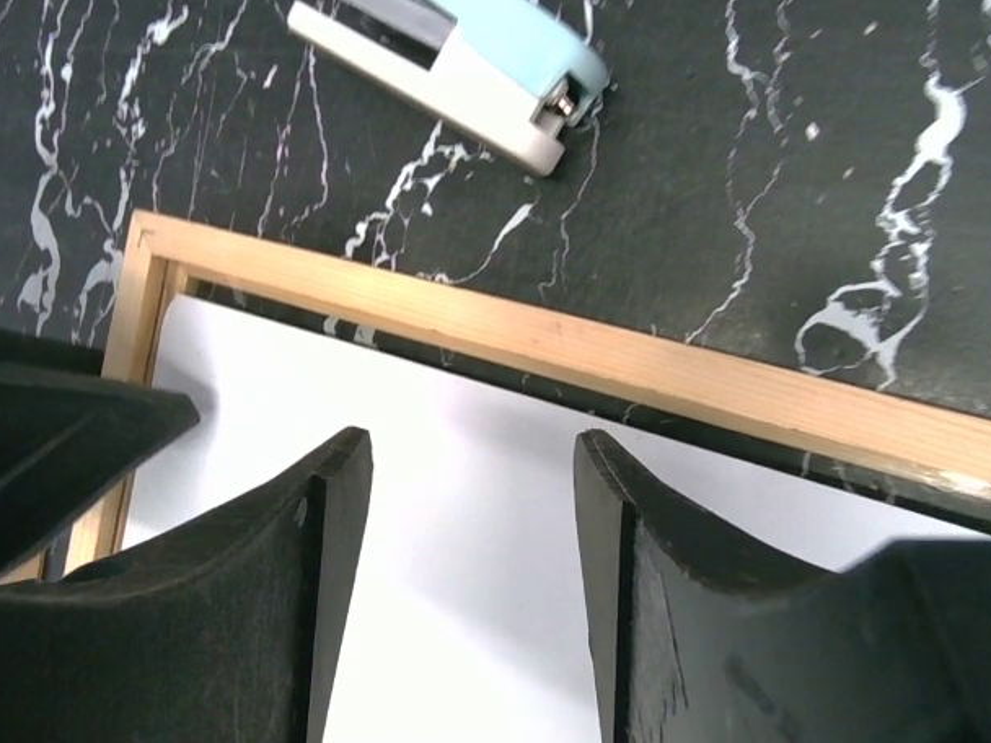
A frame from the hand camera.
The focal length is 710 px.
The distance separating the wood strip @ <985, 458> from the fingertips is 124 millimetres.
